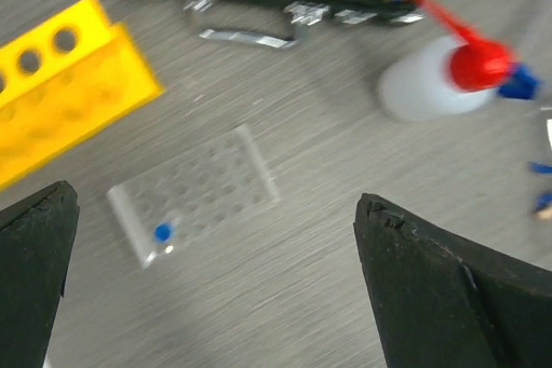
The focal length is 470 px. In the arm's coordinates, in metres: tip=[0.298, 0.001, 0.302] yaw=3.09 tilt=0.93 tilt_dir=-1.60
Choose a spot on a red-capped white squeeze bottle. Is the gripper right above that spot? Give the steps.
Red-capped white squeeze bottle: pixel (439, 82)
Going straight down, the gripper lands at: (230, 180)
Gap right in the image ~ 0.151 m
Gap up in the image ~ 0.071 m
Image right, in the arm's axes = (cos(yaw), sin(yaw)) = (cos(3.09), sin(3.09)) = (-0.999, 0.052)
Image up, in the arm's axes = (-sin(yaw), cos(yaw)) = (-0.052, -0.999)
Move = gap right * image right + gap up * image up = 0.151 * (-0.999, 0.052) + 0.071 * (-0.052, -0.999) = (-0.155, -0.063) m
Goal = tip + move = (0.298, 0.001) + (-0.155, -0.063) = (0.143, -0.062) m
Length of the move = sqrt((-0.155)**2 + (-0.063)**2) = 0.167 m
Lined up (within 0.02 m)? 0.167 >= 0.02, so no
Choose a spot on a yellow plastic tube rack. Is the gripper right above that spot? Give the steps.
Yellow plastic tube rack: pixel (54, 60)
Going straight down, the gripper lands at: (230, 180)
Gap right in the image ~ -0.131 m
Gap up in the image ~ 0.092 m
Image right, in the arm's axes = (cos(yaw), sin(yaw)) = (cos(3.09), sin(3.09)) = (-0.999, 0.052)
Image up, in the arm's axes = (-sin(yaw), cos(yaw)) = (-0.052, -0.999)
Move = gap right * image right + gap up * image up = -0.131 * (-0.999, 0.052) + 0.092 * (-0.052, -0.999) = (0.126, -0.099) m
Goal = tip + move = (0.298, 0.001) + (0.126, -0.099) = (0.424, -0.098) m
Length of the move = sqrt(0.126**2 + (-0.099)**2) = 0.160 m
Lined up (within 0.02 m)? 0.160 >= 0.02, so no
